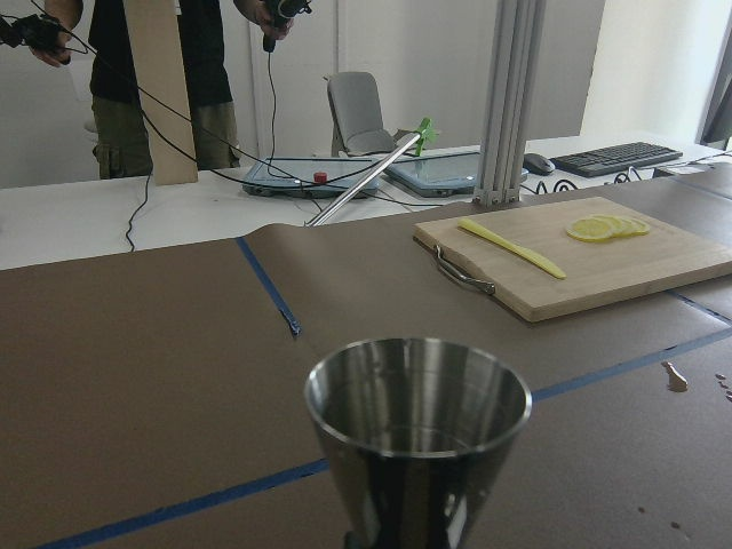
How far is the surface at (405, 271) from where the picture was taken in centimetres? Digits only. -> 60.9
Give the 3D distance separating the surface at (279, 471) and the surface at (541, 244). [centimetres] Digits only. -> 43.5
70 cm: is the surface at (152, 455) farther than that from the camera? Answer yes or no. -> No.
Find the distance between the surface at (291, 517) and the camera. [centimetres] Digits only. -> 31.5
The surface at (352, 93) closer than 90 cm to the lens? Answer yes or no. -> No.
